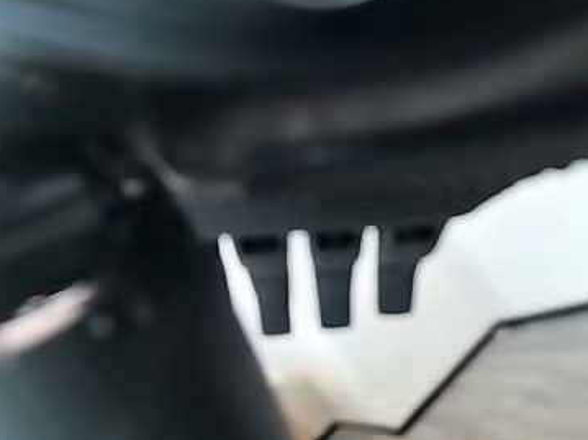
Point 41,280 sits 6 cm from the camera.
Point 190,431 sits 6 cm from the camera.
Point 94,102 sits 5 cm from the camera.
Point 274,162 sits 6 cm from the camera.
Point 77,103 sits 5 cm from the camera.
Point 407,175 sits 6 cm from the camera.
